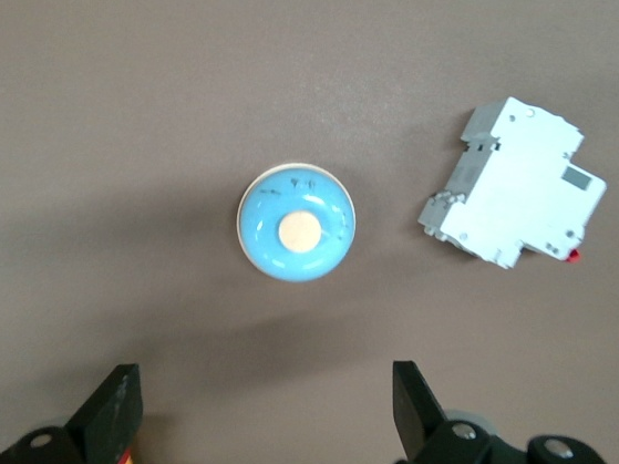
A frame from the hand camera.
the blue bell left/right from fingers (centimetres) = 1.2 right
the circuit breaker offset left or right of the jaws (centimetres) = 11.9 right
jaw tips to the circuit breaker forward along the gripper's axis (centimetres) = 5.2
